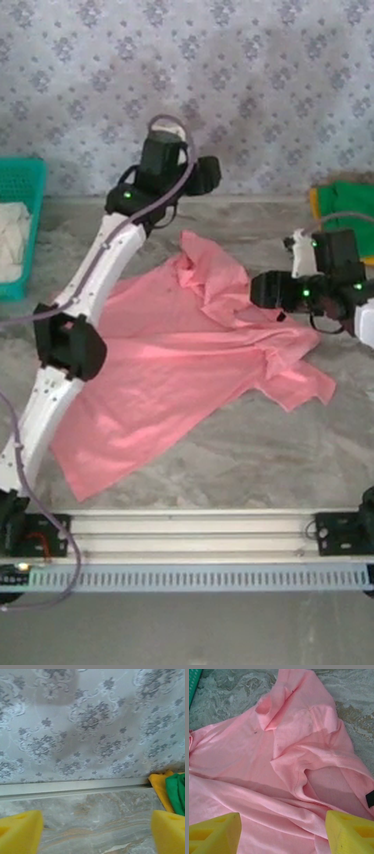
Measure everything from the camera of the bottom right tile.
So if I just push forward from here, do I pass within 3.7 cm of the pink t-shirt at (254, 765)? Yes or no?
no
how far ahead along the gripper direction is the pink t-shirt at (254, 765)
(in cm) No need to be exact.
20 cm
